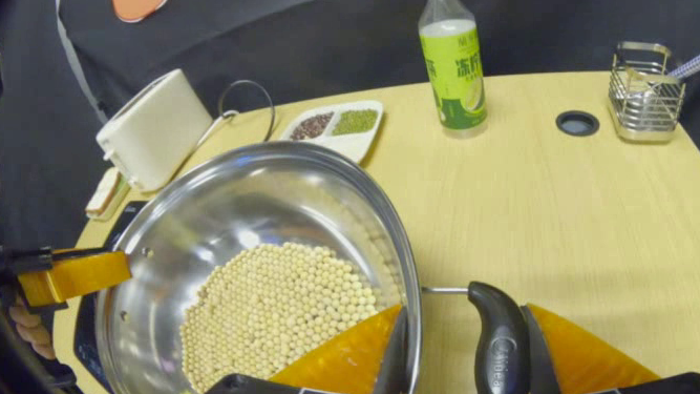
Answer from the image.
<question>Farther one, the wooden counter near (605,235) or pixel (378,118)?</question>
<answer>pixel (378,118)</answer>
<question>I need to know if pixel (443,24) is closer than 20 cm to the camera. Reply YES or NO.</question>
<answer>NO</answer>
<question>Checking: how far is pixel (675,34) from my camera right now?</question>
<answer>34.7 cm</answer>
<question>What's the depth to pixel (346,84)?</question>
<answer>70.3 cm</answer>
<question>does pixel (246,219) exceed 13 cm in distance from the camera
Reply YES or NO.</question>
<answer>YES</answer>
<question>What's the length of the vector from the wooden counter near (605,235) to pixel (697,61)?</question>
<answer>22.8 cm</answer>
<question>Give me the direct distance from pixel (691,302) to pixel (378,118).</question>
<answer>44.7 cm</answer>
